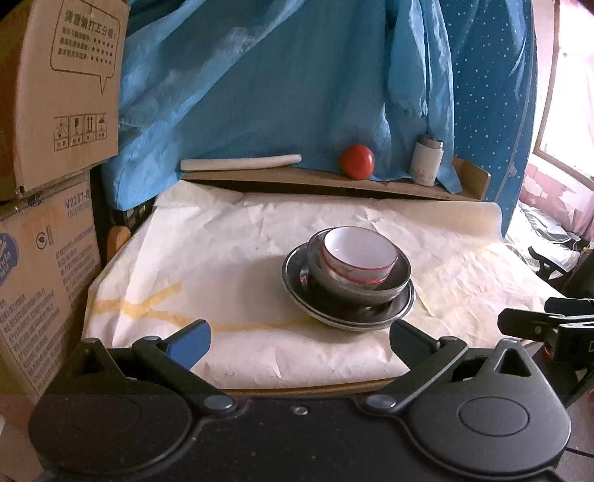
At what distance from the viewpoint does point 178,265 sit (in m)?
0.337

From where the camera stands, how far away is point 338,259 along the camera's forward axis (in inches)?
11.44

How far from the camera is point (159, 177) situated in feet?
1.332

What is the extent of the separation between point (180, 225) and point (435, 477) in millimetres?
448

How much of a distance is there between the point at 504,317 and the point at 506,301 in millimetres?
287

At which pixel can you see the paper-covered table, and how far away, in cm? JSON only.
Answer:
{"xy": [223, 260], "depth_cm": 36.7}

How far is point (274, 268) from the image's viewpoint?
0.368 m

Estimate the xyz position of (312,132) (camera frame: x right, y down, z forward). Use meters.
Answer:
(0.025, -0.249, 0.520)

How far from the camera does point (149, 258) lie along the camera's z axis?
0.318 m

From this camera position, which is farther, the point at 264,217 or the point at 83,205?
the point at 264,217

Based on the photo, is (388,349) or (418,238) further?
(418,238)

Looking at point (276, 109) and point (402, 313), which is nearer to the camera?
point (402, 313)

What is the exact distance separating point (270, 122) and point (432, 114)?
35.7 cm

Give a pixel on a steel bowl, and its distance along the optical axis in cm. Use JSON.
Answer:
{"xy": [399, 276], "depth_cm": 30.9}

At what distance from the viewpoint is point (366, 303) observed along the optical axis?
28.7 cm

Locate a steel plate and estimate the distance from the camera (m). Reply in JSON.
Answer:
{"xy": [297, 287], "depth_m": 0.304}

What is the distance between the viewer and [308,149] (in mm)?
540

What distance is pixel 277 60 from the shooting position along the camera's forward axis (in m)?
0.422

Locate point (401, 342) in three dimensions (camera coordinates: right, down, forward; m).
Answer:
(0.050, 0.043, 0.128)

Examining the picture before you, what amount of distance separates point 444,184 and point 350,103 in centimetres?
29.4
